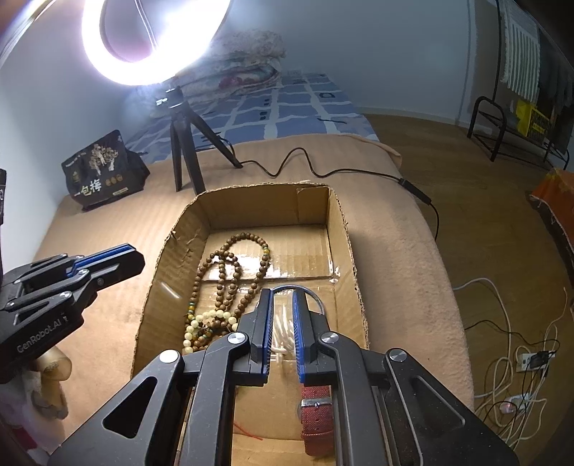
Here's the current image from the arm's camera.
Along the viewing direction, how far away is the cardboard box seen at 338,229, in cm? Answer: 20.7 centimetres
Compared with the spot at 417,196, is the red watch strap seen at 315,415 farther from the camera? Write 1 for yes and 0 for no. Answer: 0
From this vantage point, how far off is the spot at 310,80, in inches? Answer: 37.0 inches
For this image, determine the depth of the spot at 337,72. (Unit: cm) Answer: 111.4 centimetres
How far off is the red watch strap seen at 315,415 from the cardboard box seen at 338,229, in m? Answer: 0.160 metres
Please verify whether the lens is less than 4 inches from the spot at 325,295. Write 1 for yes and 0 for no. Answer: 0
